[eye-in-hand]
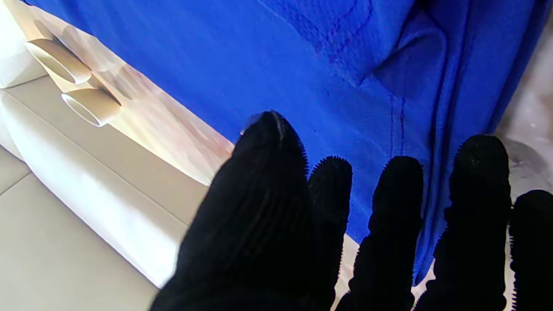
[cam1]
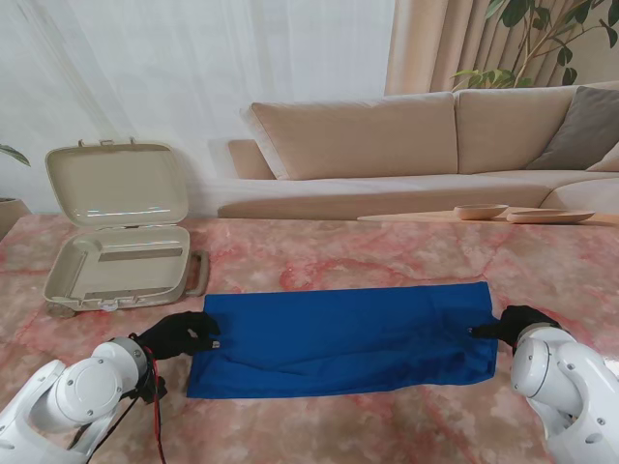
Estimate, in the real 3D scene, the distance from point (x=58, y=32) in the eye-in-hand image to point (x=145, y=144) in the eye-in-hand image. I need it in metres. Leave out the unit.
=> 0.339
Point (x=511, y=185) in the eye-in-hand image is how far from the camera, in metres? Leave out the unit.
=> 0.121
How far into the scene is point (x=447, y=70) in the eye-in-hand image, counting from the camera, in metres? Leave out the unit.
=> 0.105
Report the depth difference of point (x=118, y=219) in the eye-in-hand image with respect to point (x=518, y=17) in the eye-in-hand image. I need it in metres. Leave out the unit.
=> 0.463
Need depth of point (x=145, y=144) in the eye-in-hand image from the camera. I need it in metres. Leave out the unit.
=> 0.640
